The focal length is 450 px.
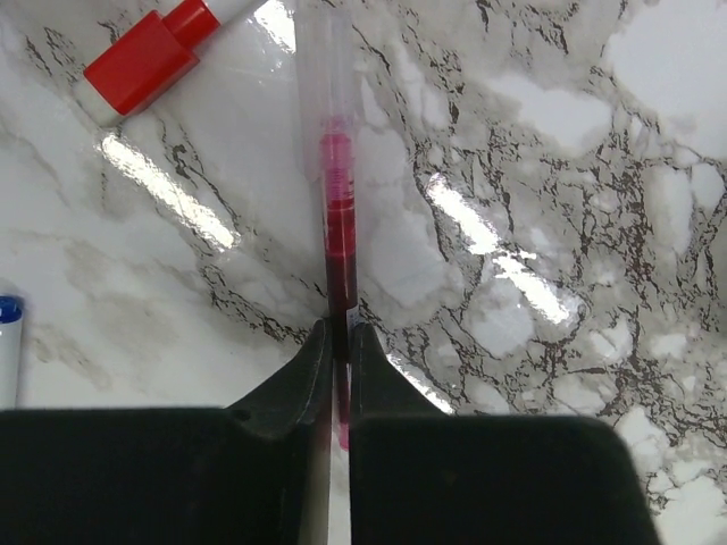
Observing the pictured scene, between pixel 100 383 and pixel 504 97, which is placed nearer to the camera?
pixel 504 97

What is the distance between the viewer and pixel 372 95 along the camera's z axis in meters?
0.126

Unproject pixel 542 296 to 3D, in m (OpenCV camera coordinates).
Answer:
(0.062, 0.007, 0.156)

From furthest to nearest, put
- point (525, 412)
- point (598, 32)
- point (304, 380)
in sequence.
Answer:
point (525, 412)
point (598, 32)
point (304, 380)

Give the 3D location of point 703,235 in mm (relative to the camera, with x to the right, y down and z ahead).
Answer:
(117, -15, 153)

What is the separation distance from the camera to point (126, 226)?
0.435 feet

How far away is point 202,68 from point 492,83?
0.265 feet

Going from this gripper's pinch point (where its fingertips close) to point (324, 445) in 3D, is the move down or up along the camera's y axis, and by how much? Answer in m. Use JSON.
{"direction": "down", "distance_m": 0.021}

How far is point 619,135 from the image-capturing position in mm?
137

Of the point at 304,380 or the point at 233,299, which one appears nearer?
the point at 304,380

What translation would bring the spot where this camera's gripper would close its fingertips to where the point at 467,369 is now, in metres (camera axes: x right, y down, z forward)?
(0.044, 0.015, 0.015)

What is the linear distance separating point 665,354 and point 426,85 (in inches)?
5.43

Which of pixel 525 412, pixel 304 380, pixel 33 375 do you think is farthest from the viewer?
pixel 525 412

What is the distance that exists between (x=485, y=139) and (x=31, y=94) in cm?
12.6

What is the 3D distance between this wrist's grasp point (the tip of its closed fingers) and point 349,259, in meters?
0.028

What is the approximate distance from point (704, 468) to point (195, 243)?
234 mm

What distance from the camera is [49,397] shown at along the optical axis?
0.152 metres

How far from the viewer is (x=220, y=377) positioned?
0.156 m

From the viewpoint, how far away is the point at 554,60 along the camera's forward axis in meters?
0.127

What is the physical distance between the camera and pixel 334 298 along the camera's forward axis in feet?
0.457

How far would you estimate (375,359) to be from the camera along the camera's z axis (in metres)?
0.108

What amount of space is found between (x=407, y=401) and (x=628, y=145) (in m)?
0.113

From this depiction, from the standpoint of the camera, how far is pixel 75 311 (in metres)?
0.141

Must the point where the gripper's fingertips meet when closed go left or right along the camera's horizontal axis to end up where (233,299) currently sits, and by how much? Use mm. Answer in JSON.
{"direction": "left", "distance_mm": 37}

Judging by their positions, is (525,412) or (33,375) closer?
(33,375)

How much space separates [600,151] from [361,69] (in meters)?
0.078

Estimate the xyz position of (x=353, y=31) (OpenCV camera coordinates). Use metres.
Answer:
(-0.003, -0.067, 0.119)
